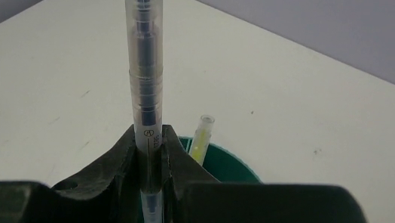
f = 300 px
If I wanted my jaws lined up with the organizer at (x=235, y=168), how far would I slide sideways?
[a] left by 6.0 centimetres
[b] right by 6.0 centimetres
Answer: b
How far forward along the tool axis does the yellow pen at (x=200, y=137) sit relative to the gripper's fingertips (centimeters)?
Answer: 0.9 centimetres
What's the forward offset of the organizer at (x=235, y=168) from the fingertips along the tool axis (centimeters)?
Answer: 1.9 centimetres
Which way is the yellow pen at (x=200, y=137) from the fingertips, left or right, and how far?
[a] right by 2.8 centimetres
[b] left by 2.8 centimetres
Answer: a
